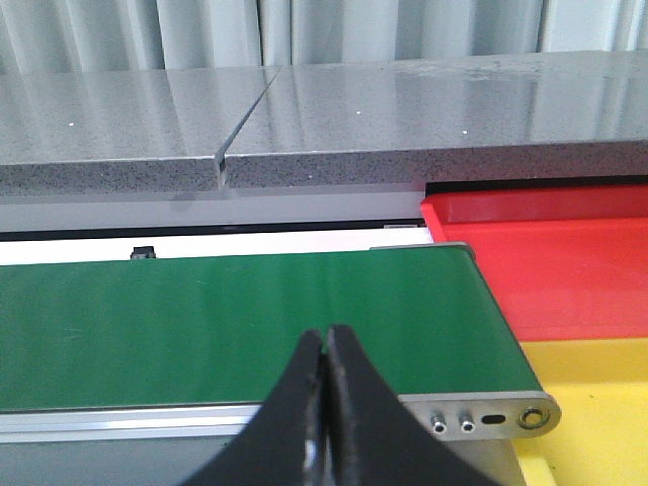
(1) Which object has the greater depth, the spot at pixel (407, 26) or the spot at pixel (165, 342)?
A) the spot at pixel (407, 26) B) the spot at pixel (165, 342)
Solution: A
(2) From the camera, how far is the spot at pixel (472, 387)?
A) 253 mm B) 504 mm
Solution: A
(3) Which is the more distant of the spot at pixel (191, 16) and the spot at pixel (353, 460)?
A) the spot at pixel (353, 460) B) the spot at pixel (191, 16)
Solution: B
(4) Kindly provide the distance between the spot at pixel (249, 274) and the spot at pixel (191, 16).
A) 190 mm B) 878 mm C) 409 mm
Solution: B
